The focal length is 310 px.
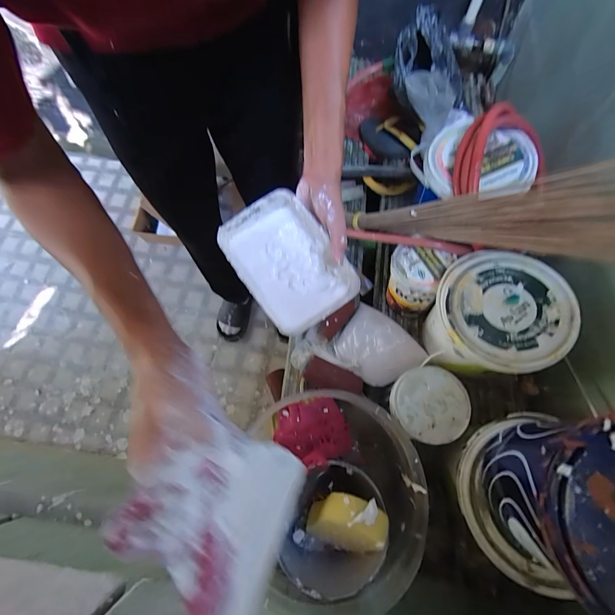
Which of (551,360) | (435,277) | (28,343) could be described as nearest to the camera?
(551,360)

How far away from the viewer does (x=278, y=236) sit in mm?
414

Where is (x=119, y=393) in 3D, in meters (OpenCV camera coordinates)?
(-0.693, 0.316, 1.143)

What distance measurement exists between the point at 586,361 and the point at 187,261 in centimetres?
129.9

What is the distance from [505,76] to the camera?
0.756 meters

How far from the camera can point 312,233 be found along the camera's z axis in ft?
1.313

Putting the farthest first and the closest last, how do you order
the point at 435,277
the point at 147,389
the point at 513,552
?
the point at 435,277, the point at 513,552, the point at 147,389

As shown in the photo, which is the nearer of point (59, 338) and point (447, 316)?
point (447, 316)

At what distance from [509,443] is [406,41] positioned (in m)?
0.702

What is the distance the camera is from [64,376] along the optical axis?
3.869 ft

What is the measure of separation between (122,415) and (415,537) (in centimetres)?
110.0

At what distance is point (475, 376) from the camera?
23.57 inches

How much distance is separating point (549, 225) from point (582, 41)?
0.422 meters

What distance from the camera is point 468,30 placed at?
2.315 ft

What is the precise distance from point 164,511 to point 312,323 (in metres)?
0.238

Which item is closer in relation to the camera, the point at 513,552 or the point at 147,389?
the point at 147,389

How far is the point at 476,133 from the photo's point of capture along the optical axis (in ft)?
1.603

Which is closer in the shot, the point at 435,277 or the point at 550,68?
the point at 435,277

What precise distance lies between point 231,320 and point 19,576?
34.54 inches

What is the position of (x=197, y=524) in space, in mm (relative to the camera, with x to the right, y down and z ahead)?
(-72, 142, 204)

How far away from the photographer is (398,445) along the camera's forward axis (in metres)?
0.425

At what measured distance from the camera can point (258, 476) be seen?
9.60 inches

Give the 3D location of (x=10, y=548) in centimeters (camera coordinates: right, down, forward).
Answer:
(-49.1, 39.8, 51.2)
